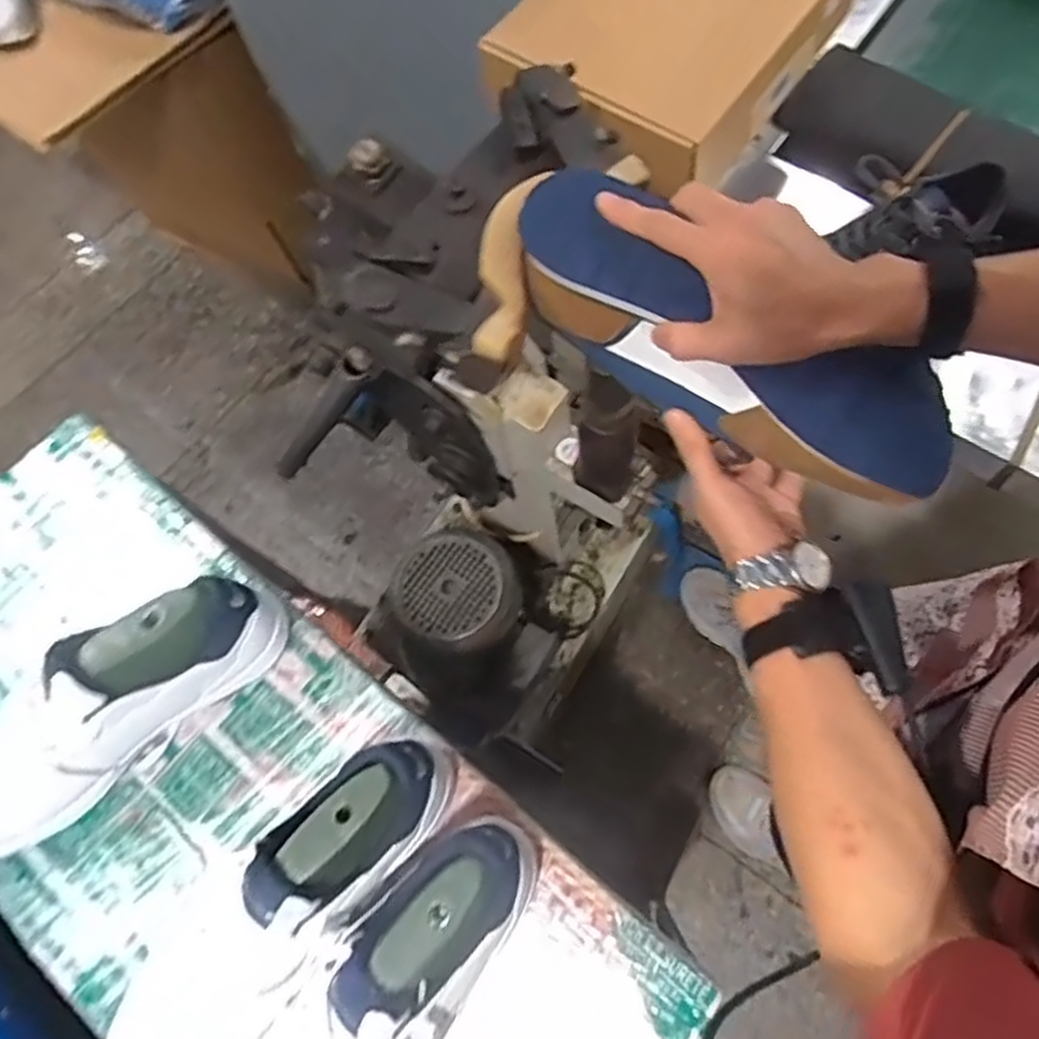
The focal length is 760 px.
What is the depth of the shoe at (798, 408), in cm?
49.0
